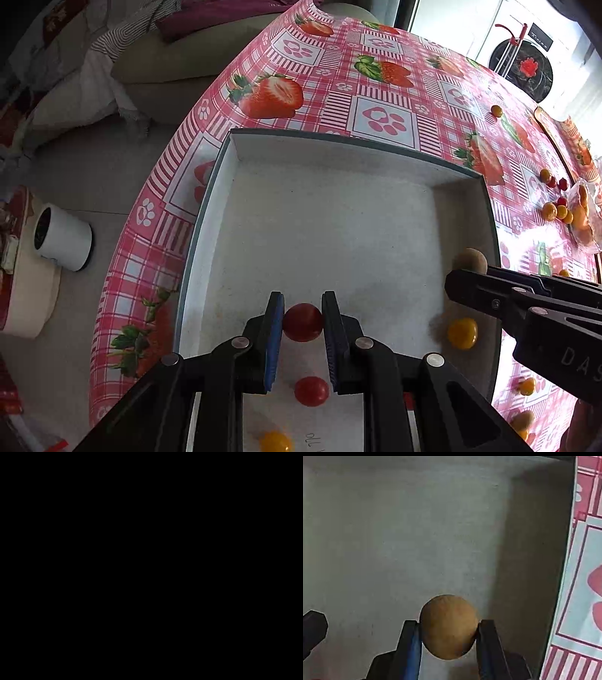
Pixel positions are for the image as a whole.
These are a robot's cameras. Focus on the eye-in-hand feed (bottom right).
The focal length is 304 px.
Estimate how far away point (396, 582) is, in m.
0.180
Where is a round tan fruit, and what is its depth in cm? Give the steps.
Position in the image: (448, 632)
Edges: (438, 657), (456, 596)
Apparent size = √((456 - 438)² + (657 - 596)²) = 64 px
Real size ≈ 2.5 cm
Distance = focal length · real size / apparent size = 304 · 2.5 / 64 = 11.9 cm
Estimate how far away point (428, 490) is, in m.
0.186
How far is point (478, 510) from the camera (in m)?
0.173
